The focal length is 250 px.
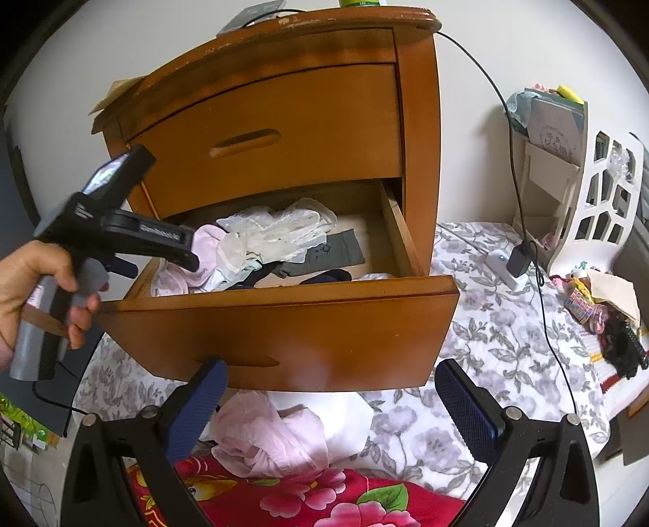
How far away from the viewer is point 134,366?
1.467 ft

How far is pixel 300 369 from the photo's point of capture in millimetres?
220

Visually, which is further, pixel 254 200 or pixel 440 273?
pixel 440 273

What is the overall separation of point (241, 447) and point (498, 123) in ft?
2.94

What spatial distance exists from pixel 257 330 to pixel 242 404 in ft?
0.43

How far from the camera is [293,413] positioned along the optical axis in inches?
10.88

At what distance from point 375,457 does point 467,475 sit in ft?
0.47

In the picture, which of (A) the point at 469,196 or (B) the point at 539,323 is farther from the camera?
(A) the point at 469,196

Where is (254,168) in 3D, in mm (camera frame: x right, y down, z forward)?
(-95, -151, 284)

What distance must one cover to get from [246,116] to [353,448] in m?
0.46

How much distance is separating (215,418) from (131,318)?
15.8cm

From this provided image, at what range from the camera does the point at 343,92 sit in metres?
0.21

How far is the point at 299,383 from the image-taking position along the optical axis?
244 millimetres

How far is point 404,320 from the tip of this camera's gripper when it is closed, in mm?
63

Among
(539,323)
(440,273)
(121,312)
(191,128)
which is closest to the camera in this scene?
(121,312)

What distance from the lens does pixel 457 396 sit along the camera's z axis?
0.09 m

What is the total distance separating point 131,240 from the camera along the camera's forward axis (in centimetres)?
14.4

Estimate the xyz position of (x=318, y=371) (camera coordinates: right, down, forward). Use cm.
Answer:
(-0.9, 7.9, 22.1)

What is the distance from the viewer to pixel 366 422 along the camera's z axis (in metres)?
0.32

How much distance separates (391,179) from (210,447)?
518mm

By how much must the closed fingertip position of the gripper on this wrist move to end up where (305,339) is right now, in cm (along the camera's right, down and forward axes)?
(-1.9, 0.4, 5.5)

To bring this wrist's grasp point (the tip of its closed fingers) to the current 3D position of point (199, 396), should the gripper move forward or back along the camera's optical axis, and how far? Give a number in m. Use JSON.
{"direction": "back", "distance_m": 0.047}

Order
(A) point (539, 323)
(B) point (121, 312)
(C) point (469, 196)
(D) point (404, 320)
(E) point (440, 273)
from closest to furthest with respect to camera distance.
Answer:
(D) point (404, 320) → (B) point (121, 312) → (A) point (539, 323) → (E) point (440, 273) → (C) point (469, 196)

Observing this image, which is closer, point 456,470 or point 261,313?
point 261,313

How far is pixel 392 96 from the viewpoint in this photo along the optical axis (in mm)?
213

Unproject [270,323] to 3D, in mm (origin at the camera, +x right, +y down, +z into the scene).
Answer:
(-41, 27, 173)

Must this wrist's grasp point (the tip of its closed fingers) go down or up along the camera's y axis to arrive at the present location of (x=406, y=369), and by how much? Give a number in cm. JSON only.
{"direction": "down", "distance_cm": 4.1}
